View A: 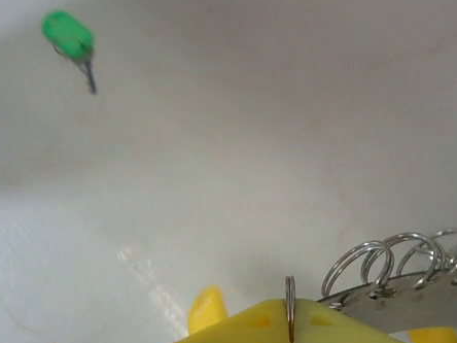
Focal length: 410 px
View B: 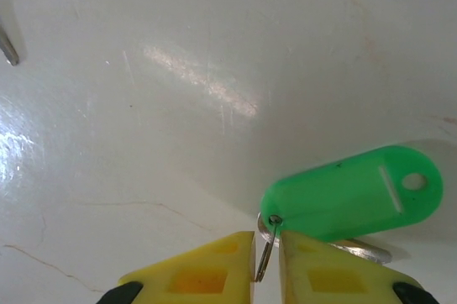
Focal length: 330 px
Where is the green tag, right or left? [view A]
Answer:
left
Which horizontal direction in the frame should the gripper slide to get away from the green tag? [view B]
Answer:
left
